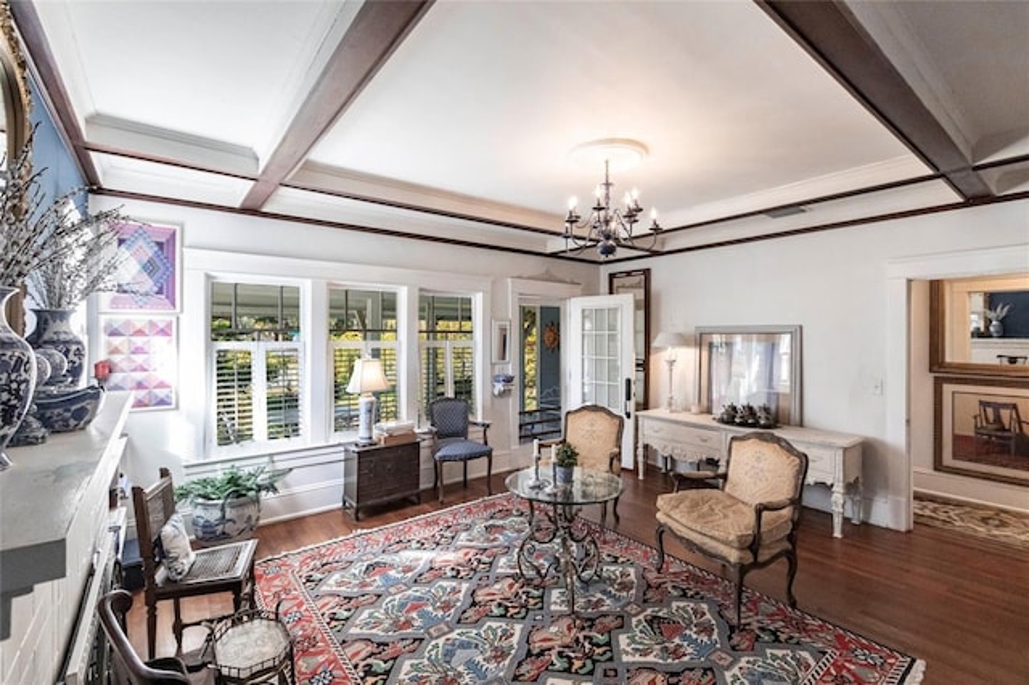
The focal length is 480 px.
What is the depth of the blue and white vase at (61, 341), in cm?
142.4
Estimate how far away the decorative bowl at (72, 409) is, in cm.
134.7
